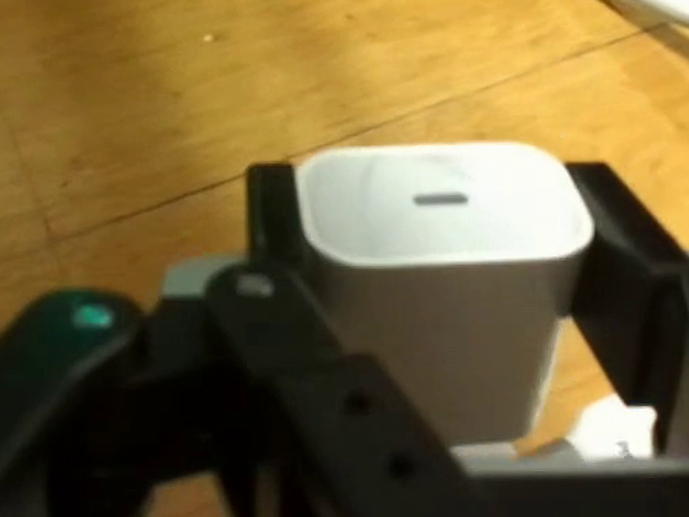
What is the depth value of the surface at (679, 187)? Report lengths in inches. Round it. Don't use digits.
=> Eleven inches.
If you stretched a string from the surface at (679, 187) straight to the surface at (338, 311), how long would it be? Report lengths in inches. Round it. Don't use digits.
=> Six inches.
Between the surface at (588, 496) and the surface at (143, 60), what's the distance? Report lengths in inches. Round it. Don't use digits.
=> Nine inches.
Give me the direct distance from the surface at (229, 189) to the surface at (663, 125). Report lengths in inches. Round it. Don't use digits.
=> Five inches.
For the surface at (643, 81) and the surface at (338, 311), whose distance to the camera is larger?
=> The surface at (643, 81).
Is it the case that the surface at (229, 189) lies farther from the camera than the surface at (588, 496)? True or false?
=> True.
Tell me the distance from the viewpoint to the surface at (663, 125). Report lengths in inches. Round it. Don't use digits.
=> Eleven inches.
